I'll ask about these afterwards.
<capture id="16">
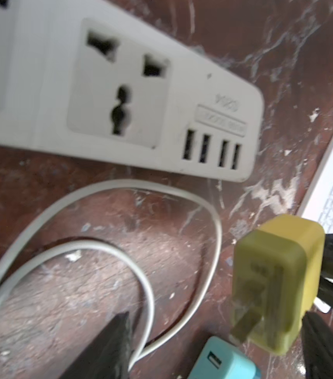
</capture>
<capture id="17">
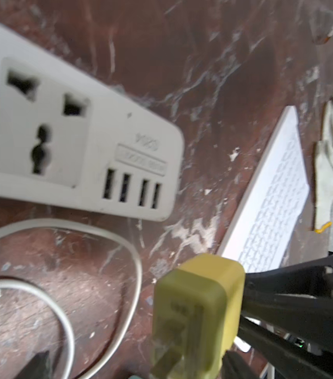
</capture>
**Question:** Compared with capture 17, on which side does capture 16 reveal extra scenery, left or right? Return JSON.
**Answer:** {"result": "left"}

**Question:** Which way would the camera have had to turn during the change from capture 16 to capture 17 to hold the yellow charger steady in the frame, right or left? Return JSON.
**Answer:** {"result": "left"}

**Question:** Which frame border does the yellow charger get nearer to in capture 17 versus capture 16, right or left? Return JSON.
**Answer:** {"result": "left"}

